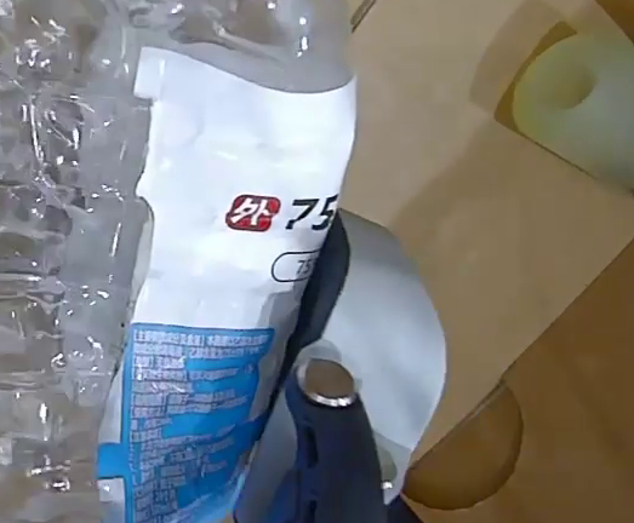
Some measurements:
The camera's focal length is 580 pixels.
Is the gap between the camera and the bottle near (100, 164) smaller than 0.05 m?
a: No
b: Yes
a
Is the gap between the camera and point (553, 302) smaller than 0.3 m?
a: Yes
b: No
a
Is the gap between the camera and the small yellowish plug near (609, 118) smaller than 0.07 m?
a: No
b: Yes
a
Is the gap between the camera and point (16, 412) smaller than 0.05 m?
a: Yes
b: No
b
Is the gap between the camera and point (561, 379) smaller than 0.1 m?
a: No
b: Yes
a
